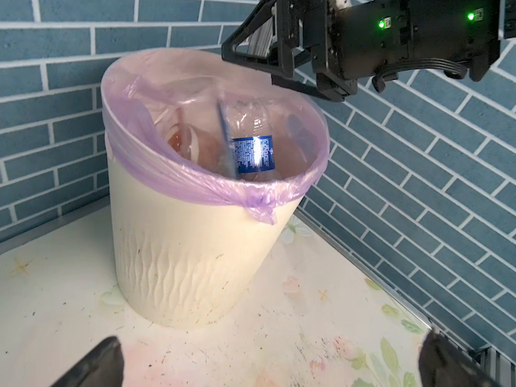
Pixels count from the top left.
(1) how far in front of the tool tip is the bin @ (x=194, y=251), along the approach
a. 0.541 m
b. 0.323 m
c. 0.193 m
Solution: c. 0.193 m
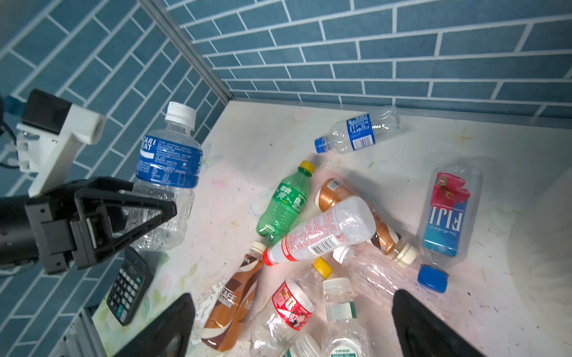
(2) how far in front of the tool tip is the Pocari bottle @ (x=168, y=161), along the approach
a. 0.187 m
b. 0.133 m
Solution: b. 0.133 m
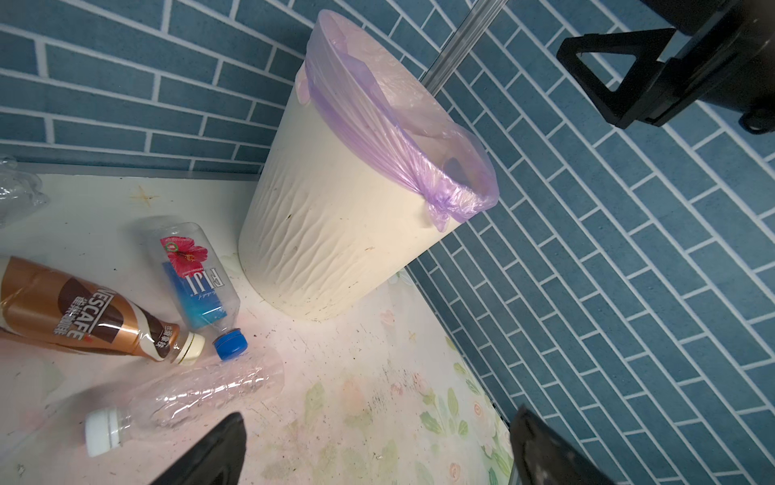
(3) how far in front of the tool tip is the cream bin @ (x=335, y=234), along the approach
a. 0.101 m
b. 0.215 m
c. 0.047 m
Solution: b. 0.215 m
